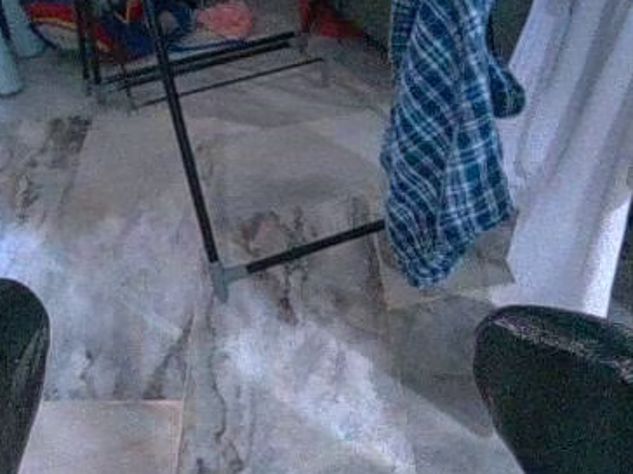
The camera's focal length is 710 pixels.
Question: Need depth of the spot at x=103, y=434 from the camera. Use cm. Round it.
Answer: 91 cm.

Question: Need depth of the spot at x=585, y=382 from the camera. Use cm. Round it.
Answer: 8 cm.

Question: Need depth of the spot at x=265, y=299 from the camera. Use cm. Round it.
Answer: 112 cm.

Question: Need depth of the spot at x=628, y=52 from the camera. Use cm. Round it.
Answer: 59 cm.

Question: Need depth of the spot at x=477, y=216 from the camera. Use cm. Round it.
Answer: 54 cm.

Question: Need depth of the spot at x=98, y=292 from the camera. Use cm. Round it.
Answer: 112 cm.

